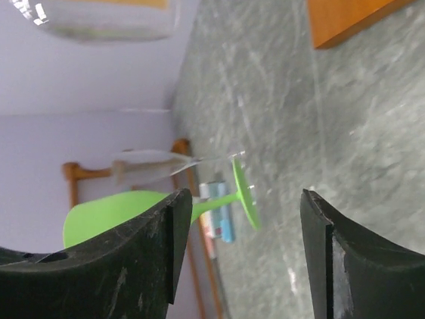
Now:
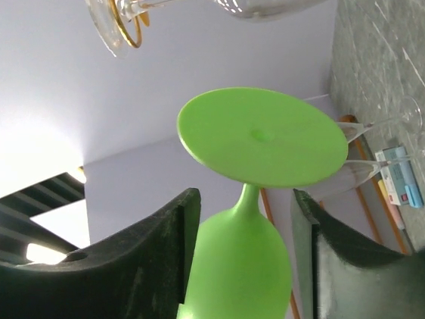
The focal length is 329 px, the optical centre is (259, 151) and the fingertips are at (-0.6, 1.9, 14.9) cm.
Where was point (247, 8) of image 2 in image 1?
[58, 24]
